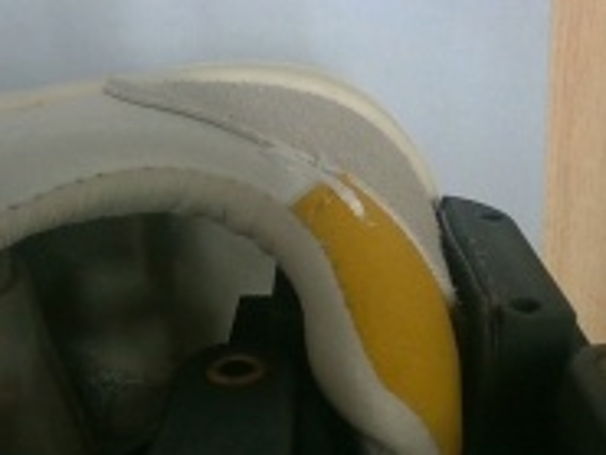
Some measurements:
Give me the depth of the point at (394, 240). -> About 3.1 inches
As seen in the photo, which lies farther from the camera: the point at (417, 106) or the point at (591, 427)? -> The point at (417, 106)
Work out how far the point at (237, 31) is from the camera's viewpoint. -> About 5.1 inches
